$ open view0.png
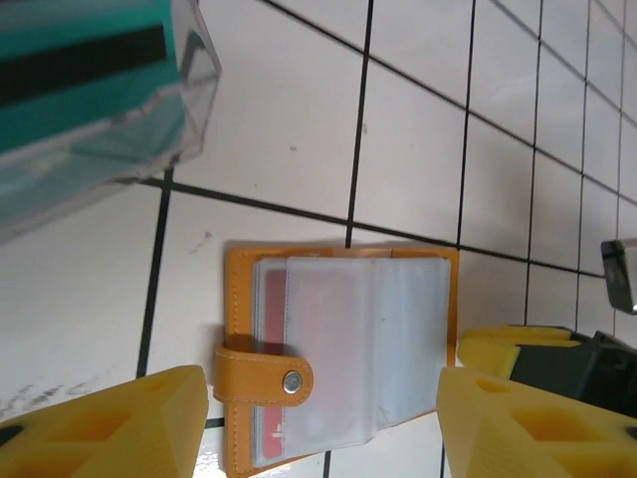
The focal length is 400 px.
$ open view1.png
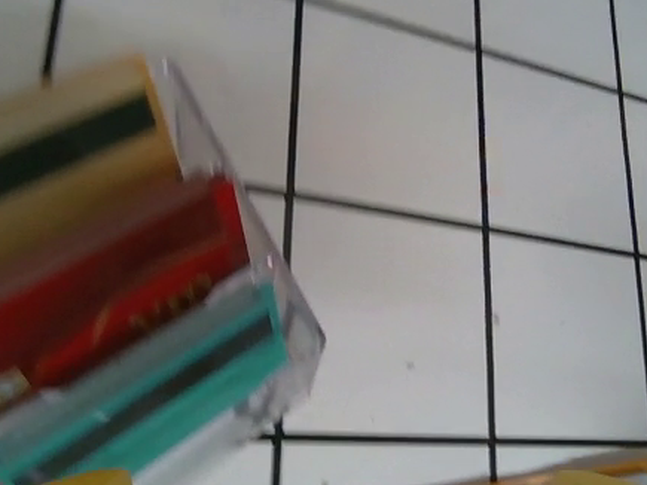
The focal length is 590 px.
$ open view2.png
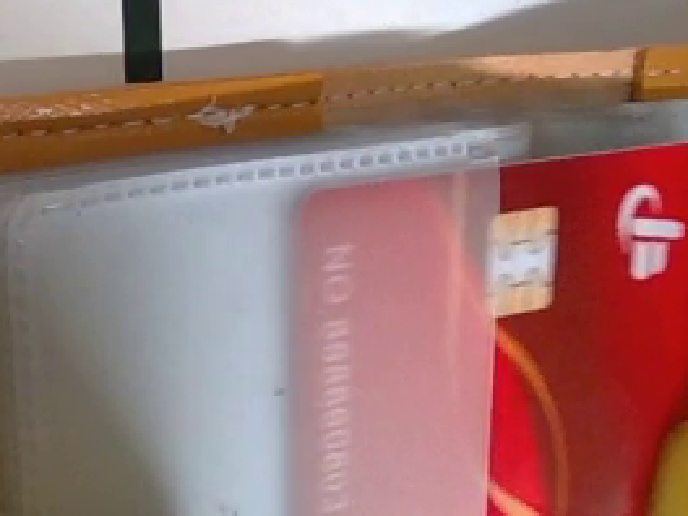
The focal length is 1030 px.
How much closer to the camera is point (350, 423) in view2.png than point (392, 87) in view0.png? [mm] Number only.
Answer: 141
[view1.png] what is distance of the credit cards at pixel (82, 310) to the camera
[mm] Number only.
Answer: 164
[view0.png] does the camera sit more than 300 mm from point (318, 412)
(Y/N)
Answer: N
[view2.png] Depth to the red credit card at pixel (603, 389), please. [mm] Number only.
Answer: 120
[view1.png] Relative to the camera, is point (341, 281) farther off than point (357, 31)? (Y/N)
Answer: N
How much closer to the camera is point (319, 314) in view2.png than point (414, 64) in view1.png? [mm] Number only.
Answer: 202
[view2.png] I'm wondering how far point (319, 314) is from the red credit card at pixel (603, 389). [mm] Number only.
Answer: 41
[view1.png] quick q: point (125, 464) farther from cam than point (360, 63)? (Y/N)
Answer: N
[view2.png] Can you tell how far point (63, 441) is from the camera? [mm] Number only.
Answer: 82
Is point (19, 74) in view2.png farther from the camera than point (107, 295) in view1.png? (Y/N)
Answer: N
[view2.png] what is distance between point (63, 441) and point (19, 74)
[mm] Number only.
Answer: 32
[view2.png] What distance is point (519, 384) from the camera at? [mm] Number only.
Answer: 112
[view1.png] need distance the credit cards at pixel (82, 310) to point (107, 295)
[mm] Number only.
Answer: 8
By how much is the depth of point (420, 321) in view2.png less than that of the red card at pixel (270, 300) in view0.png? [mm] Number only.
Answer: 79
